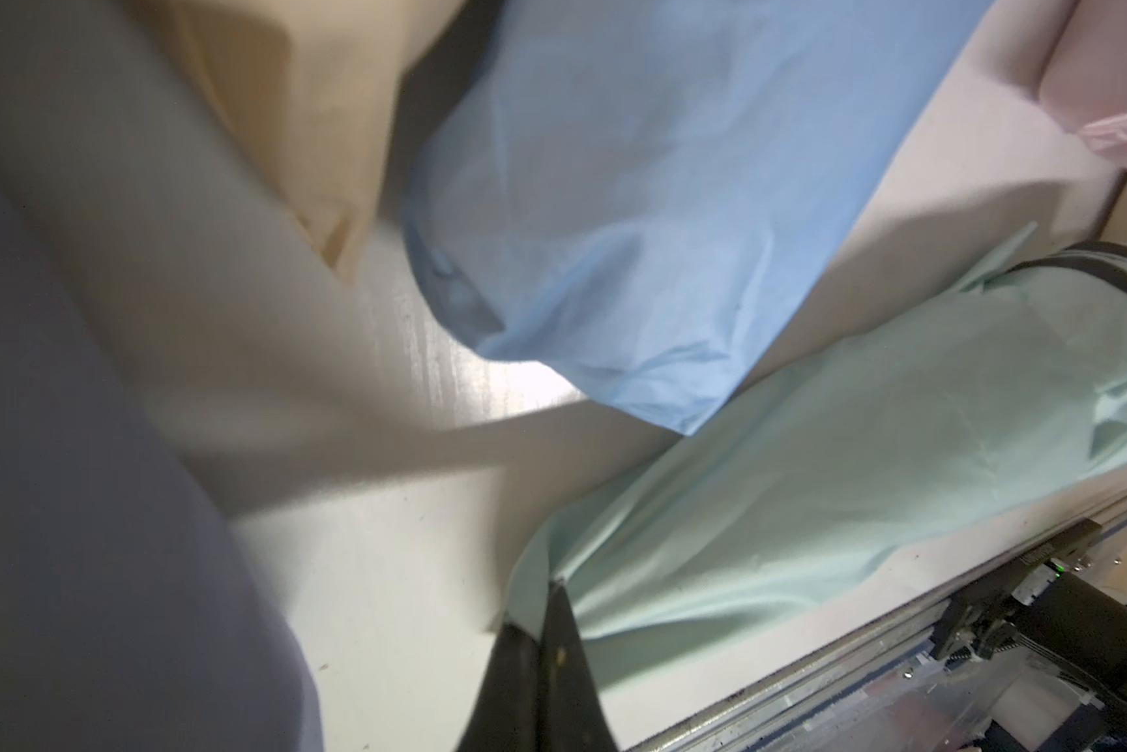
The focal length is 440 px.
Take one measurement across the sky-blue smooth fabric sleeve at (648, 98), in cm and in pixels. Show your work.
True size ≈ 6.1 cm
Edge pixels: (504, 6), (851, 229)
Size in the image = sqrt((851 - 504)^2 + (229 - 6)^2) = 412 px
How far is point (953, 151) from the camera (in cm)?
13.1
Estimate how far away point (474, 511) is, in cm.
12.2
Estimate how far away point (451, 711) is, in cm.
15.6
